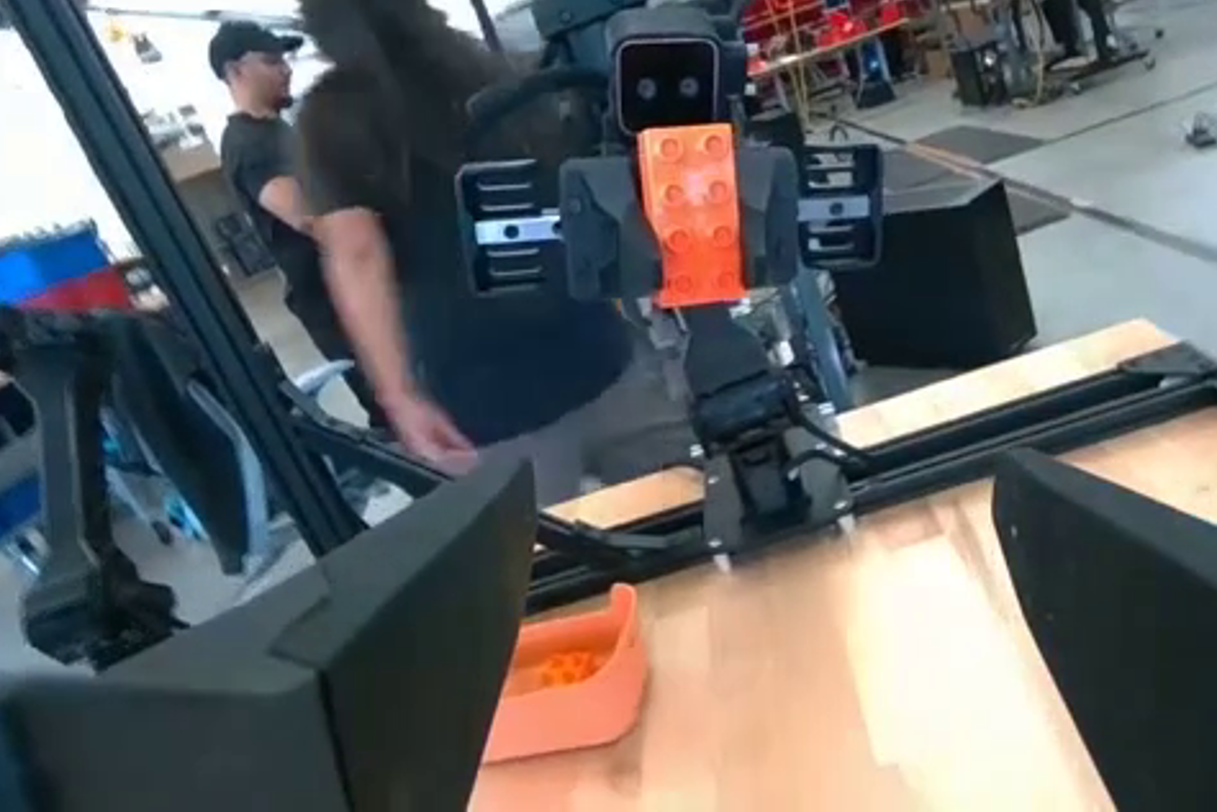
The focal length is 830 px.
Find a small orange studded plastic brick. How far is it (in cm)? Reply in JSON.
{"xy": [689, 160], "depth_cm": 31.9}
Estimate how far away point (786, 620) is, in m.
0.59
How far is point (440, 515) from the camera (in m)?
0.08
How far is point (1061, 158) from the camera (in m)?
4.67
